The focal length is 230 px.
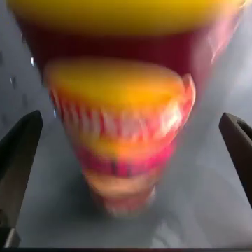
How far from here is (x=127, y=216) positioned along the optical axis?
208 mm

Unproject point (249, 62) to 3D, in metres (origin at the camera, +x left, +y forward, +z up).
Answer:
(-0.165, 0.311, 0.084)

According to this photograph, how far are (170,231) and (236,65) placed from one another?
23.1 cm

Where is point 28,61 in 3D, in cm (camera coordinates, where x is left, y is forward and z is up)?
(9.3, 21.3, 6.1)

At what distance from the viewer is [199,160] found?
23.6 centimetres

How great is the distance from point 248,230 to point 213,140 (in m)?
0.090

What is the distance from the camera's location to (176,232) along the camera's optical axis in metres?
0.200

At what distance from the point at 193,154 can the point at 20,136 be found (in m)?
0.186

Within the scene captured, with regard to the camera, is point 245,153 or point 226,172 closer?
point 245,153

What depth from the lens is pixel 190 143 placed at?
0.247 meters

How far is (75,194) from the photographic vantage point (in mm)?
221

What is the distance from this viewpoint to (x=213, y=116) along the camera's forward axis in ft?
0.871

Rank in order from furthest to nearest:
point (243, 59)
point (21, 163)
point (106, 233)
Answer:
1. point (243, 59)
2. point (106, 233)
3. point (21, 163)

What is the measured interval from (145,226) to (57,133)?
0.137 m

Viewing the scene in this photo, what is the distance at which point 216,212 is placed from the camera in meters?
0.208

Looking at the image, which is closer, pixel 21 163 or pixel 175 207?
pixel 21 163

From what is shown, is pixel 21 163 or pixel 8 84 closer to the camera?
pixel 21 163

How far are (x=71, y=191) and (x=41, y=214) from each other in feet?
0.114

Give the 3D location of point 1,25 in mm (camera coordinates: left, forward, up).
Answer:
(99, 176, 80)

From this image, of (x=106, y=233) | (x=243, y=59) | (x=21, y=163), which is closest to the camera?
(x=21, y=163)

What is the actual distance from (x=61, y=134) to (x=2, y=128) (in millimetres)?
63

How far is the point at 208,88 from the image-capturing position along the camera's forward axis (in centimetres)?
28.8

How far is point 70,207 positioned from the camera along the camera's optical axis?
214mm
